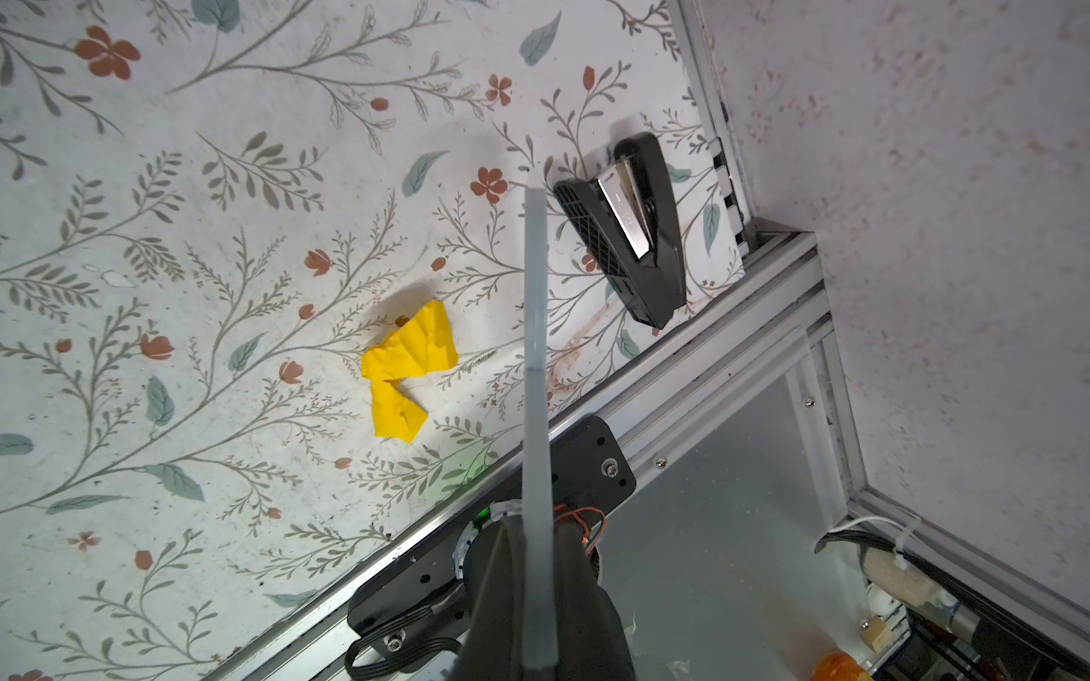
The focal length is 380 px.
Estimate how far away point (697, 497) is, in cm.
31.7
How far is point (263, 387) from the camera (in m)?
0.200
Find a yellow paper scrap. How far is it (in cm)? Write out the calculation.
Location: (418, 350)
Edges: (374, 423), (441, 302)
Apparent size = √((441 - 374)² + (423 - 302)²) = 138 px
True size ≈ 7.7 cm
Depth = focal length · true size / apparent size = 380 · 7.7 / 138 = 21.2 cm
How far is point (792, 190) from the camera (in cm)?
29.5
